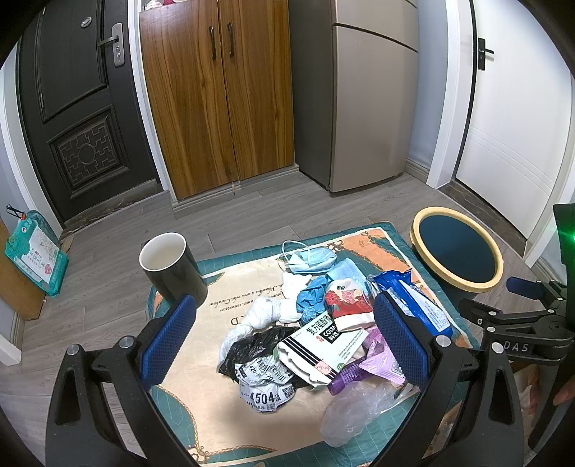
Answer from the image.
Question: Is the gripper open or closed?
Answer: The gripper is open.

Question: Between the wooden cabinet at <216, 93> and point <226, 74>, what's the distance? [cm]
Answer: Around 9.0 cm.

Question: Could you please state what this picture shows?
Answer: The picture shows black grippers with blue pads positioned over a heap of assorted packets and crumpled items on a patterned rug in a domestic room.

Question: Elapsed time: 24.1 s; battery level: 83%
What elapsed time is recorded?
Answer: 24.1 s

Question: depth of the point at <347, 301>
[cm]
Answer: 29.5 cm from the camera.

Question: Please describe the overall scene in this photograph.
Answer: A pile of assorted packets, wrappers and crumpled soft items lies on a patterned rug over a grey wood-look floor, with a dark cylindrical container and a round tub nearby. A dark door, a wooden cabinet, a grey refrigerator and a white door stand in the background. Black gripper fingers with blue pads extend into the foreground.

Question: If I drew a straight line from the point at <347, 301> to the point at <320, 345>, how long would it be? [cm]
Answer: My estimate is 8.5 cm.

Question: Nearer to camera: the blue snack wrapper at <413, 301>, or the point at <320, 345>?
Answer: The point at <320, 345> is nearer.

